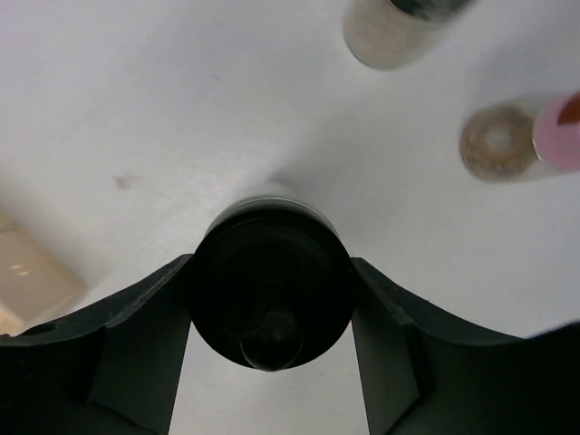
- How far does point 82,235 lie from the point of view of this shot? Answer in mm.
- 280 mm
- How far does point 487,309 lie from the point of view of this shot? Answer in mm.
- 298 mm
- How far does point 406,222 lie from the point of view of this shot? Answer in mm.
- 287 mm
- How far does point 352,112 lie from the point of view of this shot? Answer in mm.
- 275 mm
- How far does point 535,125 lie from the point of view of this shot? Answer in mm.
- 204 mm
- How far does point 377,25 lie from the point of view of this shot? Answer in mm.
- 218 mm
